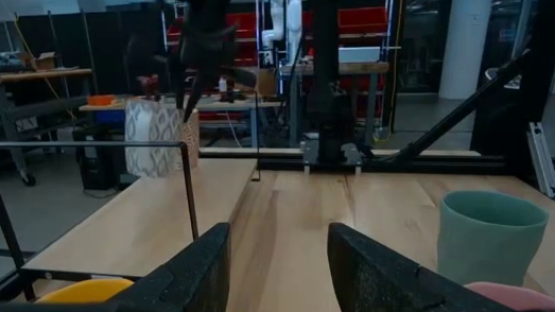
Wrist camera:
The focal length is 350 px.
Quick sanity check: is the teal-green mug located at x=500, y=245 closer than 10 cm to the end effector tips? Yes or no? no
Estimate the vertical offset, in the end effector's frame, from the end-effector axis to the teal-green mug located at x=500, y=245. 10.3 cm down
